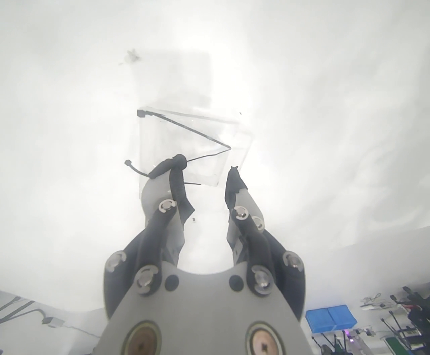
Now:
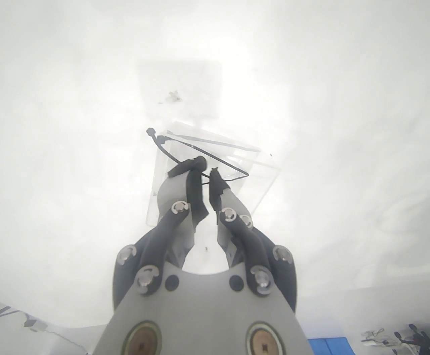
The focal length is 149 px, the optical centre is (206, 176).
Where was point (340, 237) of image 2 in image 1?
[319, 198]
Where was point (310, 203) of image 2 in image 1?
[287, 167]
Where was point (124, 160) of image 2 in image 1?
[109, 139]
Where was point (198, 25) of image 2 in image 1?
out of view
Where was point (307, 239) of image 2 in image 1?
[289, 203]
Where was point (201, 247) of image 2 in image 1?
[194, 220]
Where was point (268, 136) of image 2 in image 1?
[240, 104]
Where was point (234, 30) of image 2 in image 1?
out of view
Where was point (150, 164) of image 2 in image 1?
[134, 141]
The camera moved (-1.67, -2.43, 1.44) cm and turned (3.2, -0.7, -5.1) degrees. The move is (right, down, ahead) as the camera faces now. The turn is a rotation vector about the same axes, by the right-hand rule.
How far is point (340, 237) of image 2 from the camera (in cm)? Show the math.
In image 1: (319, 198)
Lens distortion: small
With the camera's turn undone = (319, 198) rotated by (-3.2, 0.7, 5.1) degrees = (320, 217)
Disparity in x = 320 - 340 = -20 px
Pixels from centre = 320 - 206 = 114 px
Depth = (focal length · move right - pixels from centre · move ahead) / disparity = (149 · (-1.67) - 114 · 1.44) / (-20) = (-248.83 - 164.16) / (-20) = -412.99 / (-20) = 20.6 cm
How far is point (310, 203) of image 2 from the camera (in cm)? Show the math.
In image 1: (287, 167)
Lens distortion: small
With the camera's turn undone = (287, 167) rotated by (-3.2, 0.7, 5.1) degrees = (289, 183)
Disparity in x = 289 - 310 = -21 px
Pixels from centre = 289 - 206 = 83 px
Depth = (focal length · move right - pixels from centre · move ahead) / disparity = (149 · (-1.67) - 83 · 1.44) / (-21) = (-248.83 - 119.52) / (-21) = -368.35 / (-21) = 17.5 cm
